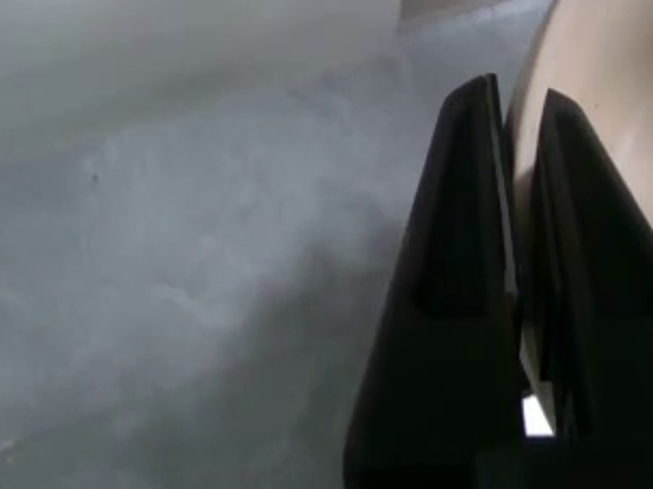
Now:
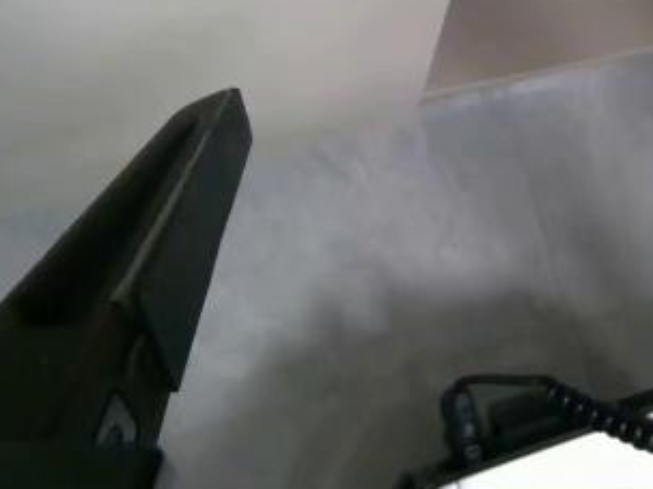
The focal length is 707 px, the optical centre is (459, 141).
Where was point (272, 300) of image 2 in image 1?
[261, 247]
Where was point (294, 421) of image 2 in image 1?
[292, 367]
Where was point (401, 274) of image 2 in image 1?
[394, 212]
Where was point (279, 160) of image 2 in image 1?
[256, 101]
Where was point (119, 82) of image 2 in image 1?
[44, 27]
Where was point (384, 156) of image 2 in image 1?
[368, 89]
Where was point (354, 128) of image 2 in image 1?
[329, 61]
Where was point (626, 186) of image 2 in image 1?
hidden
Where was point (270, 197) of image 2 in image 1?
[250, 140]
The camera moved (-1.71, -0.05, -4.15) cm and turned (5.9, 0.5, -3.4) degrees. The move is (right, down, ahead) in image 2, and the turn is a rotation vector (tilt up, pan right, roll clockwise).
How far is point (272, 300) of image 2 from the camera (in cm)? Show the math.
Same point in image 1: (261, 247)
Lens distortion: small
Corrected for the turn = (261, 247) rotated by (-5.9, -0.5, 3.4) degrees = (242, 311)
Parallax in x = 242 - 272 = -30 px
Pixels from centre = 242 - 459 = -217 px
Depth = (focal length * move right - pixels from centre * move ahead) / parallax = (707 * (-1.71) - (-217) * (-4.15)) / (-30) = (-1208.97 - 900.55) / (-30) = -2109.52 / (-30) = 70.3 cm
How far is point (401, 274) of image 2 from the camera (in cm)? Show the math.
Same point in image 1: (394, 212)
Lens distortion: small
Corrected for the turn = (394, 212) rotated by (-5.9, -0.5, 3.4) degrees = (380, 282)
Parallax in x = 380 - 401 = -21 px
Pixels from centre = 380 - 459 = -79 px
Depth = (focal length * move right - pixels from centre * move ahead) / parallax = (707 * (-1.71) - (-79) * (-4.15)) / (-21) = (-1208.97 - 327.85) / (-21) = -1536.82 / (-21) = 73.2 cm
